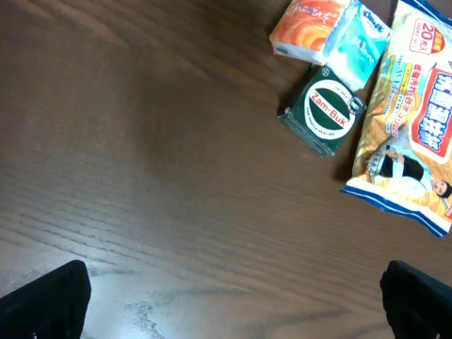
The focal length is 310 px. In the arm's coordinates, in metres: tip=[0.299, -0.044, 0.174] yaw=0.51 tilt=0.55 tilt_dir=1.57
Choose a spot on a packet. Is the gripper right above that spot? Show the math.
Packet: at (424, 114)
Going straight down, the gripper lands at: (170, 211)
Offset right in the picture: about 0.241 m
Offset up in the picture: about 0.095 m
Picture right, in the arm's axes = (cos(yaw), sin(yaw)) = (cos(0.51), sin(0.51)) = (0.873, 0.488)
Picture up, in the arm's axes = (-sin(yaw), cos(yaw)) = (-0.488, 0.873)
Move = offset right * picture right + offset up * picture up = 0.241 * (0.873, 0.488) + 0.095 * (-0.488, 0.873) = (0.164, 0.201) m
Goal = tip + move = (0.299, -0.044) + (0.164, 0.201) = (0.463, 0.157) m
Distance to move = sqrt(0.164^2 + 0.201^2) = 0.259 m
Lined up (within 0.02 m)? 0.259 >= 0.02, so no
